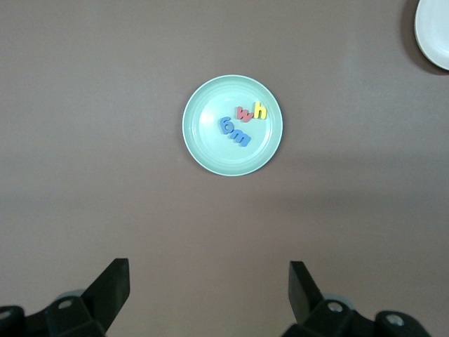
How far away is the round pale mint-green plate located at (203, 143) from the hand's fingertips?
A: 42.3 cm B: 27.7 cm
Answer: A
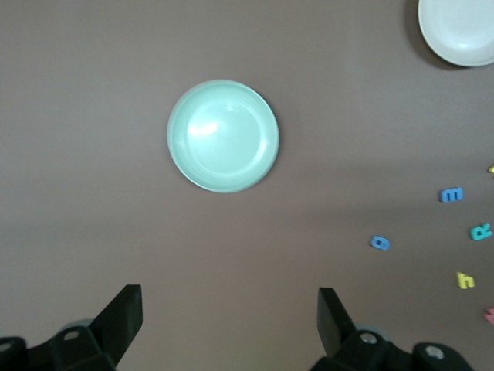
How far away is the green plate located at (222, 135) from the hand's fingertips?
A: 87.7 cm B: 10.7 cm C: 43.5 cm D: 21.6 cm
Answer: C
